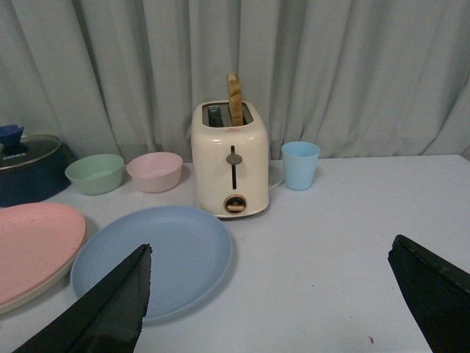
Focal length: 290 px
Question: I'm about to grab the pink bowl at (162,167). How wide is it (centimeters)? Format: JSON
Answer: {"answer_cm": 11.5}

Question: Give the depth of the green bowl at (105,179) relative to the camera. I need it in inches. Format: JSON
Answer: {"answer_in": 23.8}

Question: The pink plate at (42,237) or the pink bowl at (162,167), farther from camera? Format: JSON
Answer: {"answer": "pink bowl"}

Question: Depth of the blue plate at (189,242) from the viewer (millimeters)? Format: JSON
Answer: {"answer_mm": 480}

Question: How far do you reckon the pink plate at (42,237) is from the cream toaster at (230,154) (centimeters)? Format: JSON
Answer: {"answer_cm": 35.2}

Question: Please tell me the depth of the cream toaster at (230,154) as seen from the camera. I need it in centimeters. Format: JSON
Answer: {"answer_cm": 45.6}

